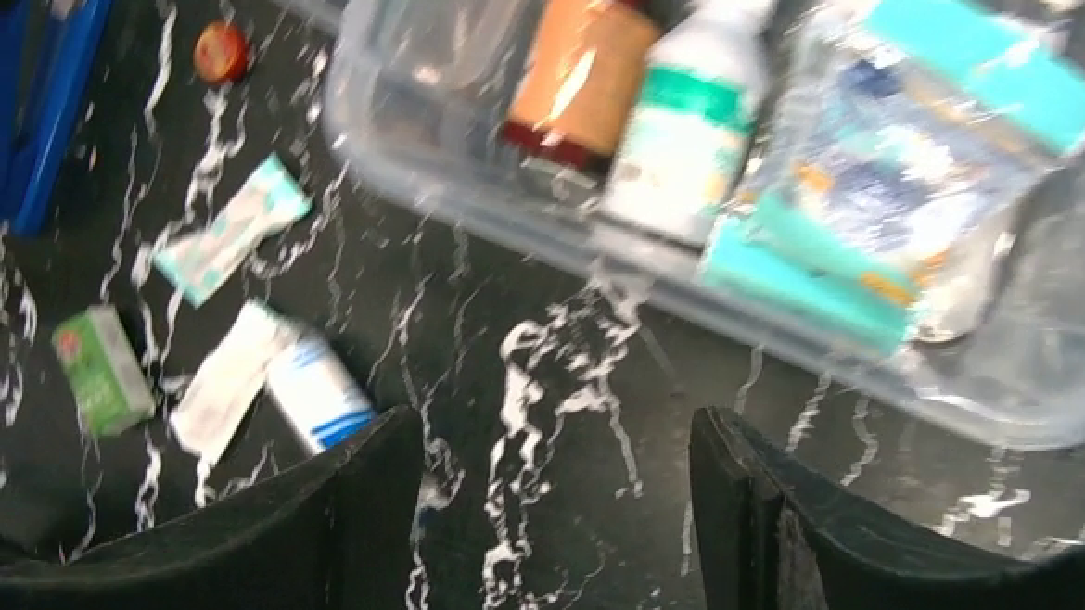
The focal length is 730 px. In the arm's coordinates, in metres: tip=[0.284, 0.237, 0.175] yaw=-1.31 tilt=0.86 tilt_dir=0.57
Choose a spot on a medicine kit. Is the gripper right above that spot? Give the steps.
Medicine kit: at (946, 232)
Going straight down, the gripper lands at: (693, 352)
Error right in the picture ≈ 0.090 m
Error up in the picture ≈ 0.046 m
Picture right, in the arm's axes = (cos(yaw), sin(yaw)) = (cos(-1.31), sin(-1.31)) = (0.258, -0.966)
Picture up, in the arm's axes = (-sin(yaw), cos(yaw)) = (0.966, 0.258)
Move = error right × picture right + error up × picture up = 0.090 × (0.258, -0.966) + 0.046 × (0.966, 0.258) = (0.068, -0.075) m
Goal = tip + move = (0.284, 0.237) + (0.068, -0.075) = (0.352, 0.162) m
Distance to move = √(0.068² + (-0.075)²) = 0.101 m
Lined up (within 0.02 m)? 0.101 ≥ 0.02, so no
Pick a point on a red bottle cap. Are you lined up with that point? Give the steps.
Red bottle cap: at (219, 52)
Going straight down, the gripper lands at: (693, 352)
Error right in the picture ≈ -0.225 m
Error up in the picture ≈ 0.137 m
Picture right, in the arm's axes = (cos(yaw), sin(yaw)) = (cos(-1.31), sin(-1.31)) = (0.258, -0.966)
Picture up, in the arm's axes = (-sin(yaw), cos(yaw)) = (0.966, 0.258)
Move = error right × picture right + error up × picture up = -0.225 × (0.258, -0.966) + 0.137 × (0.966, 0.258) = (0.074, 0.253) m
Goal = tip + move = (0.284, 0.237) + (0.074, 0.253) = (0.358, 0.490) m
Distance to move = √(0.074² + 0.253²) = 0.264 m
Lined up (within 0.02 m)? 0.264 ≥ 0.02, so no
